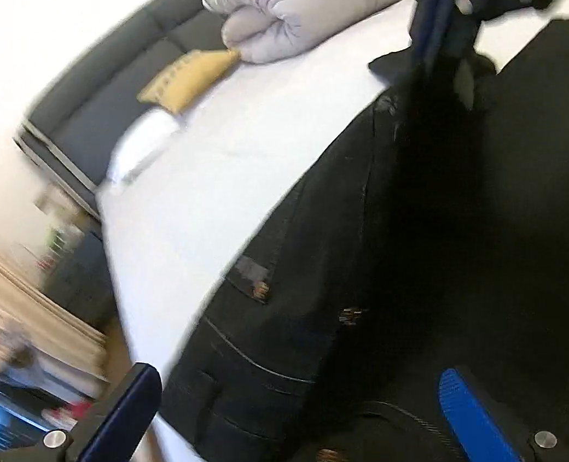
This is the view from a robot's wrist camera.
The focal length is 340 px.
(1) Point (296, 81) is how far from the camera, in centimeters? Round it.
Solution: About 86cm.
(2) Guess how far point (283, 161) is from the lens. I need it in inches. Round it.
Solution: 21in or so.
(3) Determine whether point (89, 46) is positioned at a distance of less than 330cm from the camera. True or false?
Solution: True.
